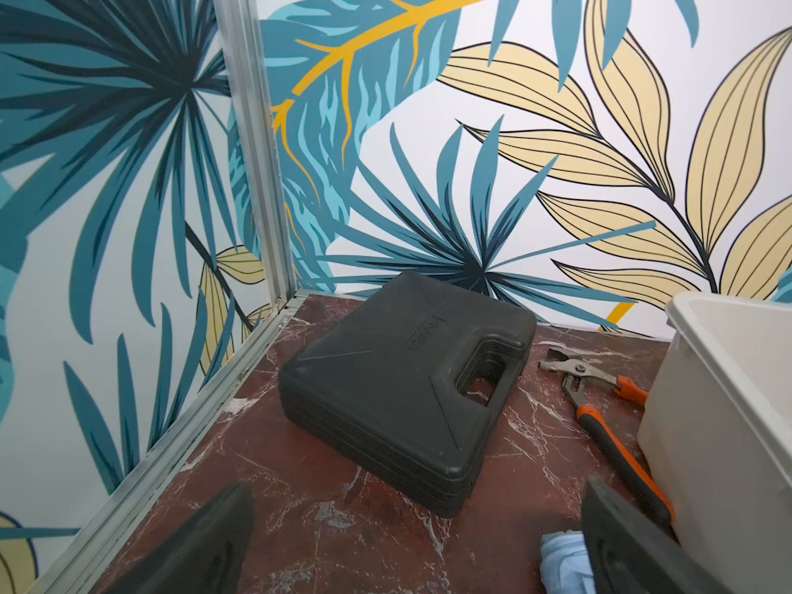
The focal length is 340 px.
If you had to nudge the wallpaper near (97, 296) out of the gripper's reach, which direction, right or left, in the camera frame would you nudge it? left
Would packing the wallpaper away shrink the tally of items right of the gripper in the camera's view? no
